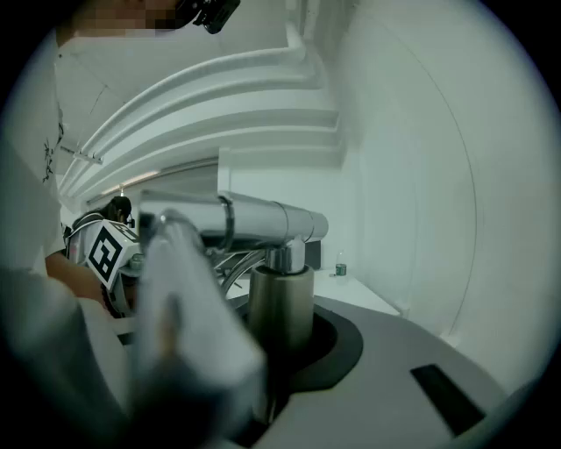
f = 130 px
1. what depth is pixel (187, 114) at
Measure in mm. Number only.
828
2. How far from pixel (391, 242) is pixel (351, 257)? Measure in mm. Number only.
339
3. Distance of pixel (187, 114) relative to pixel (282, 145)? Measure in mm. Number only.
926
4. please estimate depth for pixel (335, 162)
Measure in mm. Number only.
974
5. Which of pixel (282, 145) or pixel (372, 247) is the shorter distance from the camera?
pixel (372, 247)
